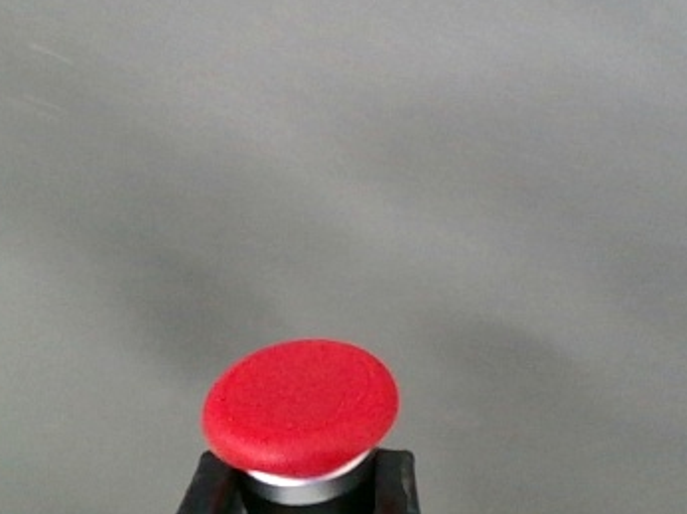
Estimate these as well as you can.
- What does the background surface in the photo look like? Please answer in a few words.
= A plain, smooth grey surface
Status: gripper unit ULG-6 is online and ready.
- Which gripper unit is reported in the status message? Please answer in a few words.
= Unit ULG-6
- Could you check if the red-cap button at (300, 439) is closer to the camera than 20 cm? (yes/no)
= yes
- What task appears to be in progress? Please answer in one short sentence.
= A gripper appears to be holding a red round-topped object.
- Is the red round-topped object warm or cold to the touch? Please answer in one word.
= Unknown
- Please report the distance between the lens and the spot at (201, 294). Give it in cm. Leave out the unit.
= 26.2
